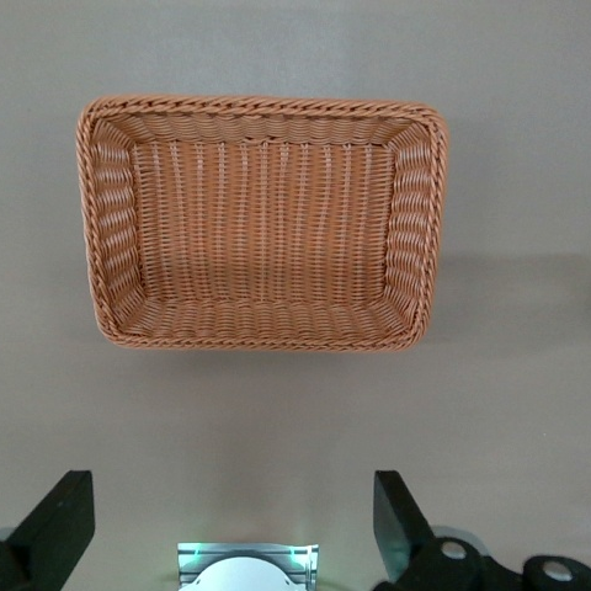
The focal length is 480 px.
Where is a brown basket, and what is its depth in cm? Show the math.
Pixel: (107, 222)
Opposite edges: (84, 220), (439, 226)
Size in pixels = √((439 − 84)² + (226 − 220)²) = 355 px
True size ≈ 34.1 cm
Depth = focal length × true size / size in pixels = 480 × 34.1 / 355 = 46.1 cm
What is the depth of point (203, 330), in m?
0.50
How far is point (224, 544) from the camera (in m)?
0.65
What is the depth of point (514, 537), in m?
0.65
